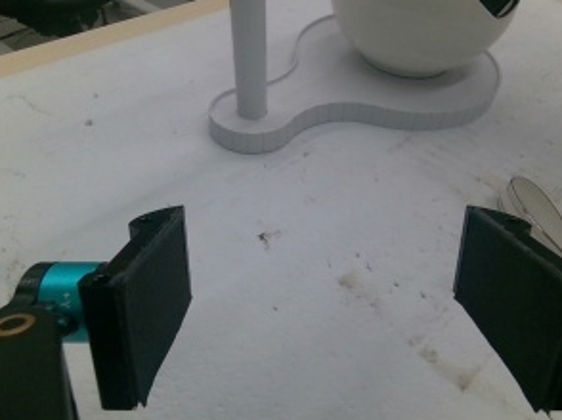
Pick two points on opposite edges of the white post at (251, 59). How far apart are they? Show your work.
Actual size ≈ 1.8 cm
Edge pixels: (233, 60), (264, 59)
Size in the image = √((264 - 233)² + (60 - 59)²) = 31 px
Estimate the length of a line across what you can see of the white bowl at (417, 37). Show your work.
Actual size ≈ 10.1 cm
Edge pixels: (348, 39), (496, 39)
Size in the image = 496 - 348 = 148 px
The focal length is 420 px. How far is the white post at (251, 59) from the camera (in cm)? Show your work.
Depth = focal length × actual size / size in the image = 420 × 1.8 / 31 = 24.4 cm
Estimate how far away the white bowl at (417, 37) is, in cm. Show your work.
Depth = focal length × actual size / size in the image = 420 × 10.1 / 148 = 28.7 cm
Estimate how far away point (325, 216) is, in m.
0.24
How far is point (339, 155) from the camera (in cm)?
27.8
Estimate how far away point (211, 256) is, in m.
0.22
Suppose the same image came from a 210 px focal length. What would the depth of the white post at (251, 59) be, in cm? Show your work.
Depth = focal length × actual size / size in the image = 210 × 1.8 / 31 = 12.2 cm
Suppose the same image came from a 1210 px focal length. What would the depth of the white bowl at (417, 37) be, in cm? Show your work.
Depth = focal length × actual size / size in the image = 1210 × 10.1 / 148 = 82.6 cm
